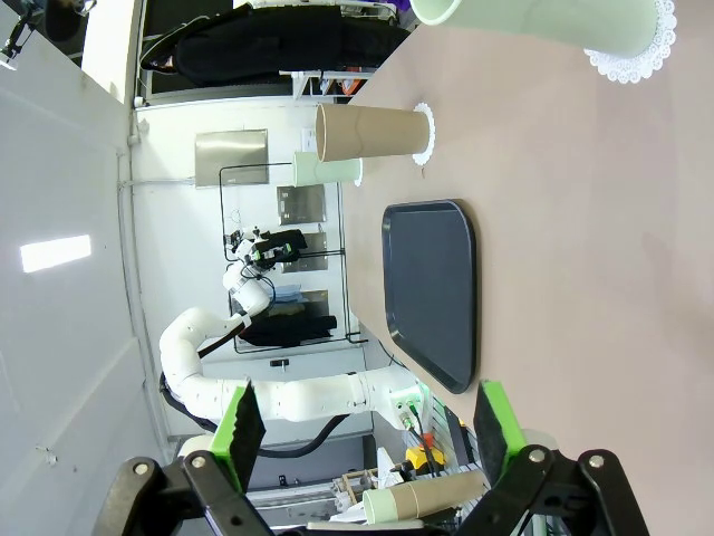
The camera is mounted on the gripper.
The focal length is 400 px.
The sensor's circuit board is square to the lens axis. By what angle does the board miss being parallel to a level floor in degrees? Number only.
76
